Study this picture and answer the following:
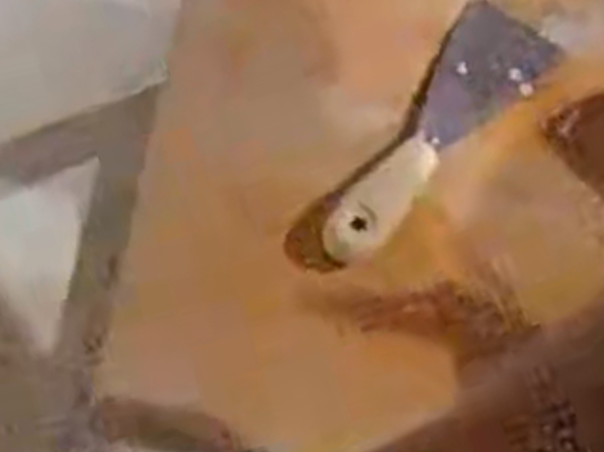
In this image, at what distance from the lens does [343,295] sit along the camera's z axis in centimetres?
73.4

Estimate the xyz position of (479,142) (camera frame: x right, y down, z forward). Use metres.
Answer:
(0.096, -0.046, 0.762)

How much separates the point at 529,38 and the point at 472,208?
5.43 inches

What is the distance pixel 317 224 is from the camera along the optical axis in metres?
0.741

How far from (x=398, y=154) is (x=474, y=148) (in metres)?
0.041

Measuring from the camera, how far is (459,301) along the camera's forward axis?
72.4 cm

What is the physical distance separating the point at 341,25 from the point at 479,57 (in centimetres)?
26.1

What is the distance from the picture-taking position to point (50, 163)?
154.2 cm

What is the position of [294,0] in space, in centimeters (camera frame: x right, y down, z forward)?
(-0.5, -17.3, 103.8)

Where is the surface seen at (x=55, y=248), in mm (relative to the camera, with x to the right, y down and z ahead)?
(-289, 29, 1578)

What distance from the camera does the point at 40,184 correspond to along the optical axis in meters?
1.558

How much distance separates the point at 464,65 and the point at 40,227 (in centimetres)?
87.8

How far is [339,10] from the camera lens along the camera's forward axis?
3.403 ft

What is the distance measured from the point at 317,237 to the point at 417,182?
61 mm

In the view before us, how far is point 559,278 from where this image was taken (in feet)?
2.367

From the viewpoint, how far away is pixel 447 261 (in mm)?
722

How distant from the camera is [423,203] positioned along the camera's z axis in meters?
0.729

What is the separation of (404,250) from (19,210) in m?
0.956
